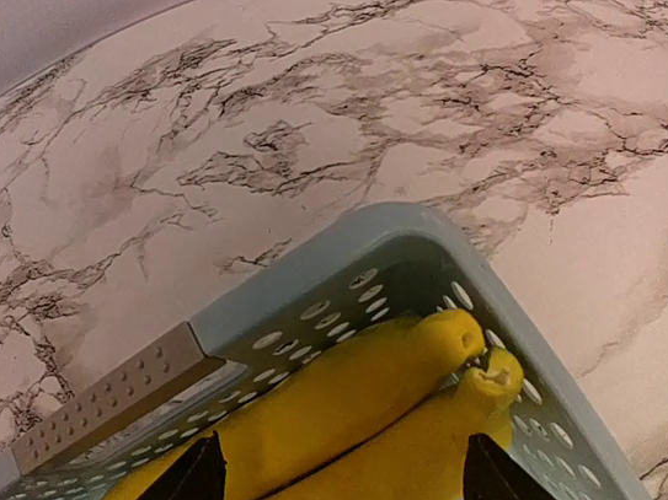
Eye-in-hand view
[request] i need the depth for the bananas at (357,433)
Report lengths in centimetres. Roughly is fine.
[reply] I'd say 12 cm.
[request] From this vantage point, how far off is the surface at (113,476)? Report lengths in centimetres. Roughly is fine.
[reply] Looks like 14 cm.
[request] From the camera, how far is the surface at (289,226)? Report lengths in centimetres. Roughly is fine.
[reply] Estimated at 19 cm.
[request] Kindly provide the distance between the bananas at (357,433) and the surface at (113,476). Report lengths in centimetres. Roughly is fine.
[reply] Around 11 cm, point to point.
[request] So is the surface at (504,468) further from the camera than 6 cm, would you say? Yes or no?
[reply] Yes
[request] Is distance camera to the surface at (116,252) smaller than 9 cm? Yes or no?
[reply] No
